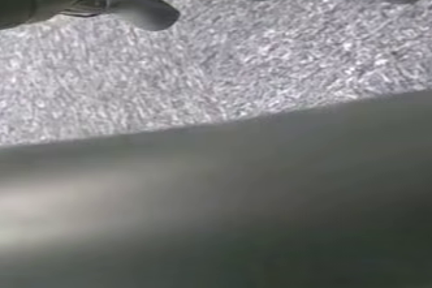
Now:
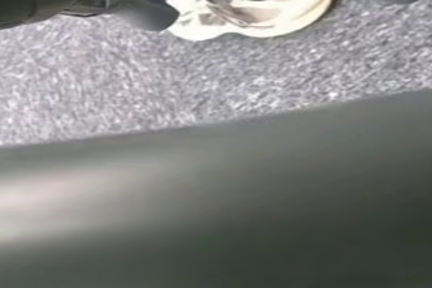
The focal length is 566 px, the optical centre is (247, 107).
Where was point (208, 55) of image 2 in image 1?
[216, 8]
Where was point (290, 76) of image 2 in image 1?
[302, 27]
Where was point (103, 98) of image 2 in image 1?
[108, 55]
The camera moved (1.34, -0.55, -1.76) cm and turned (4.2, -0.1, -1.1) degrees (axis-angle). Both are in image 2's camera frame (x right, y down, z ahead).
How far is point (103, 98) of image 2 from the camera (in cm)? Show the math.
Match in image 1: (108, 55)
Lens distortion: small
Without the rotation = (108, 55) rotated by (-4.2, 0.1, 1.1) degrees = (110, 94)
Shift in x = 110 − 103 = 7 px, too small to triangulate
Depth by eye ≈ 84.2 cm
